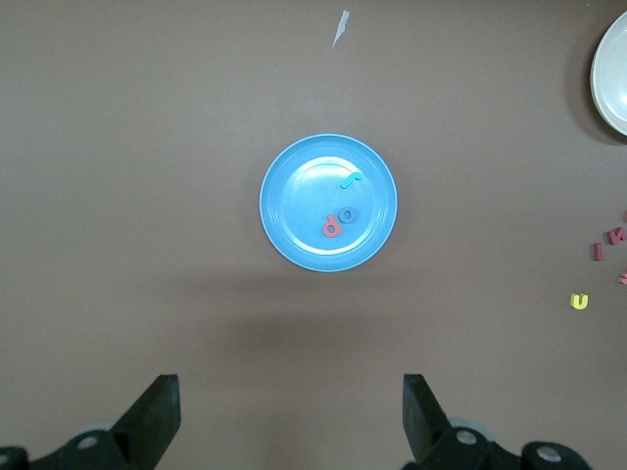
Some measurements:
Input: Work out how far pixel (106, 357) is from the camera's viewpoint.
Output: 58.1 cm.
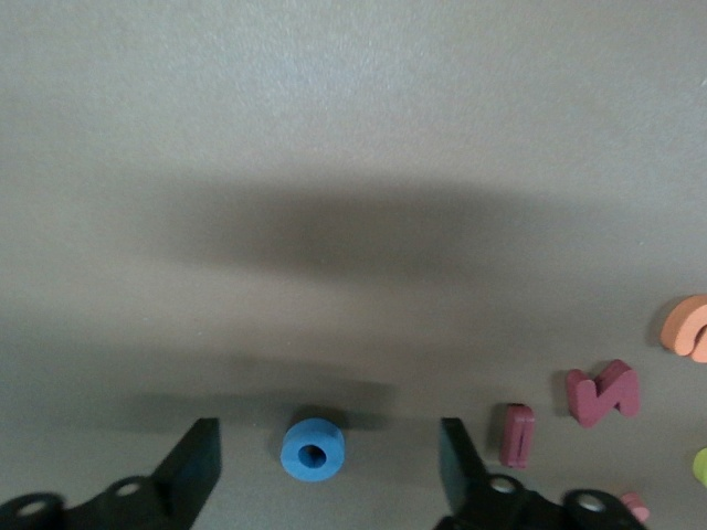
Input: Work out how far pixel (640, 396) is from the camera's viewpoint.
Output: 17.6 cm.
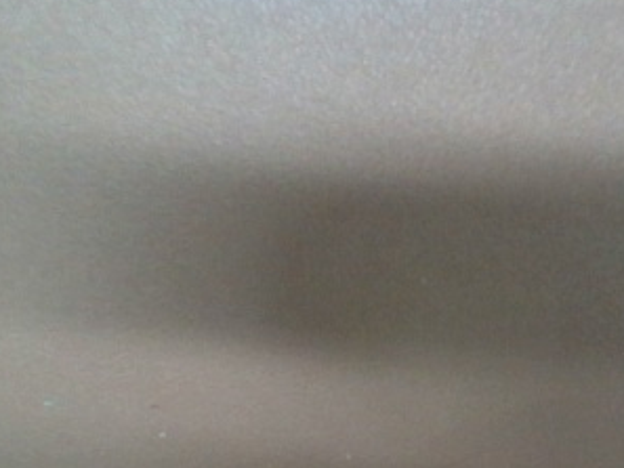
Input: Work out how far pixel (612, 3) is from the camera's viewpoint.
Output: 12.3 cm.
